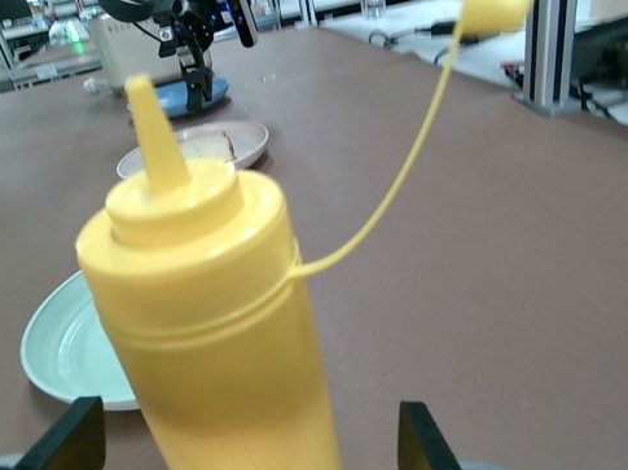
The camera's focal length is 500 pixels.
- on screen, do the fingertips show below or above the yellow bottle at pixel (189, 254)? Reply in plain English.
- The fingertips appear below the yellow bottle at pixel (189, 254) in the image.
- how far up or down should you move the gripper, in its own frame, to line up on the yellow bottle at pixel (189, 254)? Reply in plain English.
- The yellow bottle is 5.9 centimetres up.
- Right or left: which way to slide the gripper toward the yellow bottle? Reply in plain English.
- Left for the yellow bottle.
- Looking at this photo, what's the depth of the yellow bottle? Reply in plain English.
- About 11.8 centimetres.
